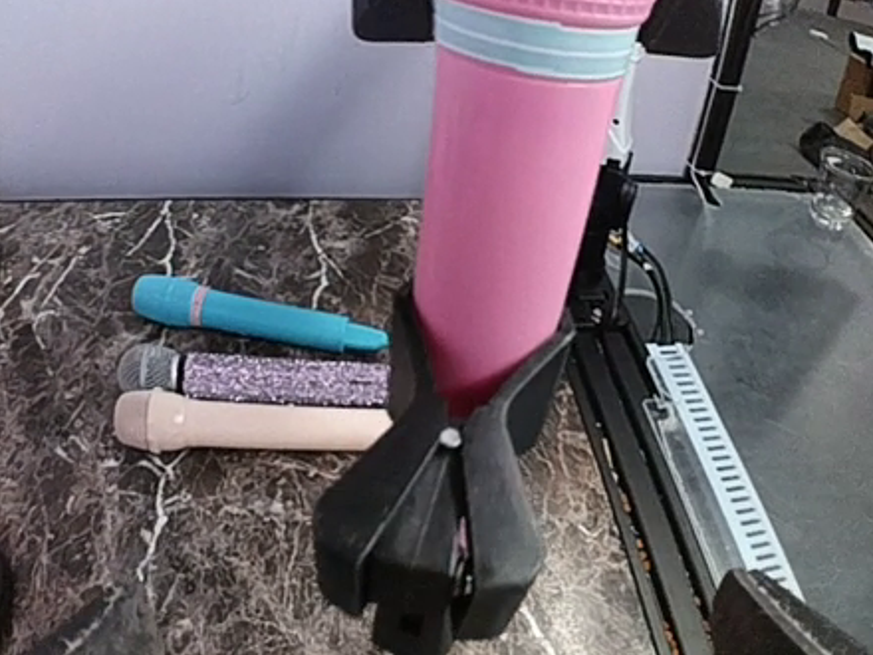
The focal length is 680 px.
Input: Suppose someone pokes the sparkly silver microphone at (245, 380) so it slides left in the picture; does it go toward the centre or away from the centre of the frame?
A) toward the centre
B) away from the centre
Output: B
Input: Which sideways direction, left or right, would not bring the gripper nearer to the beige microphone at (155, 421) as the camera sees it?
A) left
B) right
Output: B
